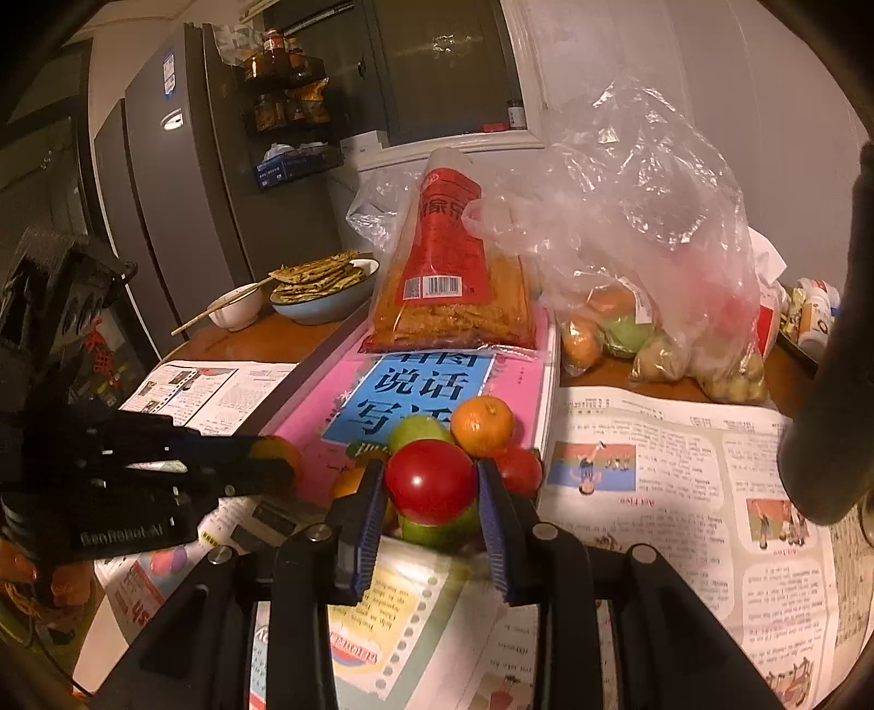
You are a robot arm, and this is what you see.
From the image, the width of the red tomato at (429, 477) is estimated at 31 millimetres.
The distance from the camera to the red tomato at (429, 477) is 107 millimetres.
The real-world distance between the red tomato at (429, 477) and the plastic bag at (450, 289) is approximately 233 millimetres.
